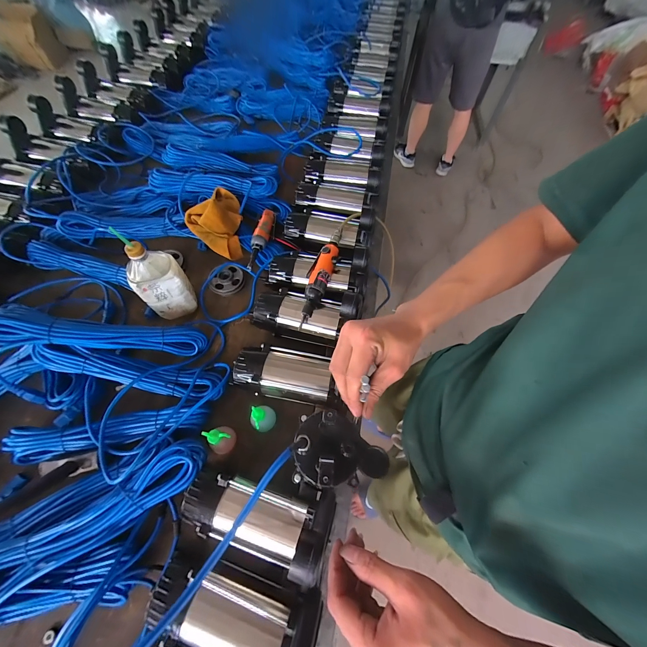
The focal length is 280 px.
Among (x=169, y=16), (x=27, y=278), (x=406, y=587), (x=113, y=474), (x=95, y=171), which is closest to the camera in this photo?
(x=406, y=587)

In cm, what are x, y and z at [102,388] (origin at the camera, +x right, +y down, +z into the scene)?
(-46.7, 13.7, 59.2)

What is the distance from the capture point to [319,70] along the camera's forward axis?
1.227 m

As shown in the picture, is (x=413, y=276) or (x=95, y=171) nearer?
(x=95, y=171)

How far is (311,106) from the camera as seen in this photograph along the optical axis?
1.107m

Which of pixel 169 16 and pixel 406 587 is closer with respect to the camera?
pixel 406 587

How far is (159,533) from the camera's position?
0.474 meters

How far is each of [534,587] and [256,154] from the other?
1217mm

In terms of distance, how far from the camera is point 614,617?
219mm

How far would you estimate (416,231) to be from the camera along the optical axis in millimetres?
2015

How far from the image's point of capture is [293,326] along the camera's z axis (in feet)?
2.007

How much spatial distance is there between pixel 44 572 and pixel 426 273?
1984 mm

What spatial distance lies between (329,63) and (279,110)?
364mm

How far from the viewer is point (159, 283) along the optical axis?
591 millimetres

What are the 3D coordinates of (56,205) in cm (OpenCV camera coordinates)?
(-78.2, -34.8, 82.0)

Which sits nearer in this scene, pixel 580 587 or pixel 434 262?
pixel 580 587

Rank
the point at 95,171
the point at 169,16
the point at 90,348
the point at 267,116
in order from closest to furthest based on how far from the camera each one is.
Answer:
the point at 90,348, the point at 95,171, the point at 267,116, the point at 169,16

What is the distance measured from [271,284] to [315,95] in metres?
0.959

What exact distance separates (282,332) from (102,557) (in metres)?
0.481

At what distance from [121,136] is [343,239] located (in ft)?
2.917

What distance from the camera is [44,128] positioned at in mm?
943

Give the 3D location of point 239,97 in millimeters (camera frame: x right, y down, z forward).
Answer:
(-338, -908, 1122)

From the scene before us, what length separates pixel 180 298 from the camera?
2.095 feet
